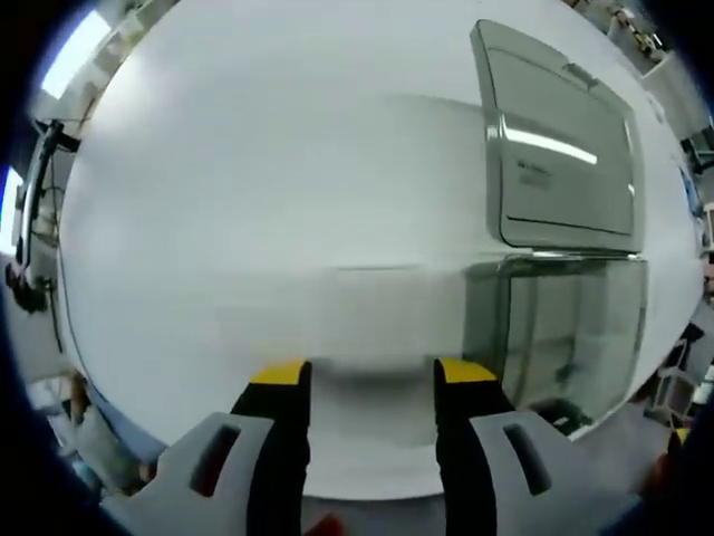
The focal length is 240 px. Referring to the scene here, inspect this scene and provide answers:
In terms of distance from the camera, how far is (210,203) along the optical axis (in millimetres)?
131

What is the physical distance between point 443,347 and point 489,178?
109mm

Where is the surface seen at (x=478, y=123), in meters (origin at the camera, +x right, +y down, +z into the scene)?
(0.078, -0.096, 0.133)

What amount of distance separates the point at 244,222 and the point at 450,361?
136 mm

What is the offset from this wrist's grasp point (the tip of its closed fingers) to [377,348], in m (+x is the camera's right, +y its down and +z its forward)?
(0.009, -0.001, 0.003)

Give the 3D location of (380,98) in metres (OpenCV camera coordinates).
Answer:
(0.010, -0.109, 0.134)

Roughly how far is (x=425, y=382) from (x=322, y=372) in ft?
0.20

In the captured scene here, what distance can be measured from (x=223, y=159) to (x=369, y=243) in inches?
4.64

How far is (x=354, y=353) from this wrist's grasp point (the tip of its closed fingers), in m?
0.005

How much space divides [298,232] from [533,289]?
15.2cm

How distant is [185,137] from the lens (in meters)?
0.13

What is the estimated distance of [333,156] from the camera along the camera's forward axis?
0.433 feet

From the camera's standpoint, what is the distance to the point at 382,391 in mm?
126

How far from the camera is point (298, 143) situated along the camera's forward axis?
13.2cm

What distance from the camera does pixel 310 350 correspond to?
0.416 feet

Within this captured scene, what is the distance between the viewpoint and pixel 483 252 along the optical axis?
12.9cm

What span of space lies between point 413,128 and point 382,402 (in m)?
0.17

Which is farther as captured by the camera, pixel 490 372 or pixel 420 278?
pixel 420 278

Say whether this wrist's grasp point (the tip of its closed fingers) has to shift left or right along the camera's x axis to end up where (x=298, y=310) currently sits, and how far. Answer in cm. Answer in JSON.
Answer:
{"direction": "left", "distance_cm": 3.6}

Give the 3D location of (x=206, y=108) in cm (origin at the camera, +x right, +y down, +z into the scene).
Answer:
(-13.4, -12.7, 13.5)

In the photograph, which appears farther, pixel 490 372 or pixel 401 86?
pixel 401 86

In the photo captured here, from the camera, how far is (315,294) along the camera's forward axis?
0.13m

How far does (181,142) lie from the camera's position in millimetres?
133

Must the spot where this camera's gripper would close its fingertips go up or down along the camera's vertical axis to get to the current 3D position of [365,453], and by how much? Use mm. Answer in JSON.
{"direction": "down", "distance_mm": 82}
